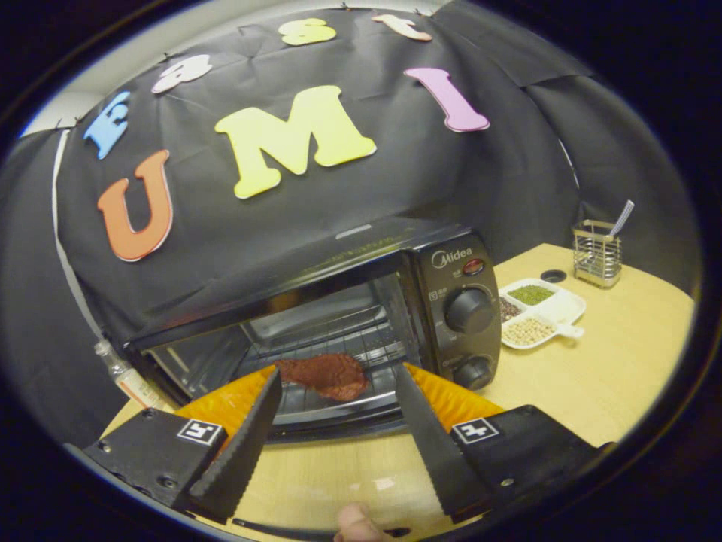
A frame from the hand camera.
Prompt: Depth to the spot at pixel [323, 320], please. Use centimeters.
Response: 37.4 centimeters

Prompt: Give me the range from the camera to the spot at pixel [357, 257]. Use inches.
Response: 6.0 inches

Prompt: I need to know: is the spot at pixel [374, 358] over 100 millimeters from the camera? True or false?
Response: true

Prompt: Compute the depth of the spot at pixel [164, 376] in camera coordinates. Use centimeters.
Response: 15.3 centimeters

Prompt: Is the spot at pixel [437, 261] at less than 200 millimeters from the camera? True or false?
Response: true

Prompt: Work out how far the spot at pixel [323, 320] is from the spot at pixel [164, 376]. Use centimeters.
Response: 25.8 centimeters

